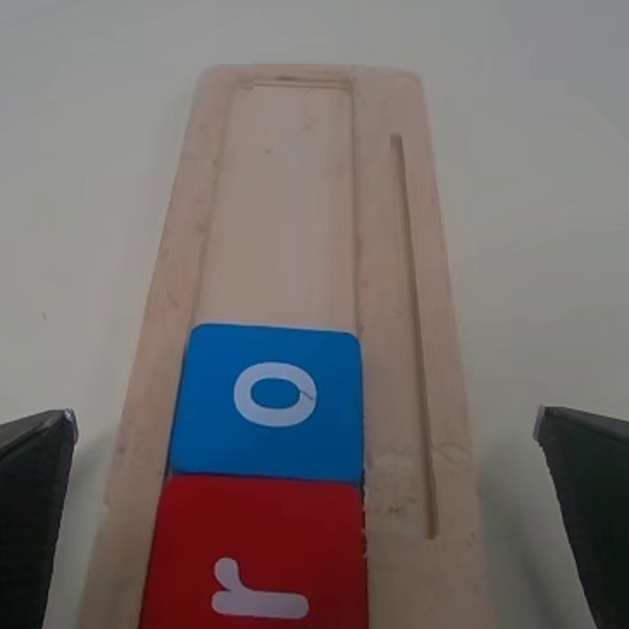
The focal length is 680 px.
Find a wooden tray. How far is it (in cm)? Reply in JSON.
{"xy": [305, 219], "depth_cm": 15.1}
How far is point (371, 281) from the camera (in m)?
0.139
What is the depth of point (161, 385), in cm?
12.2
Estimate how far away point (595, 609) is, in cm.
8.5
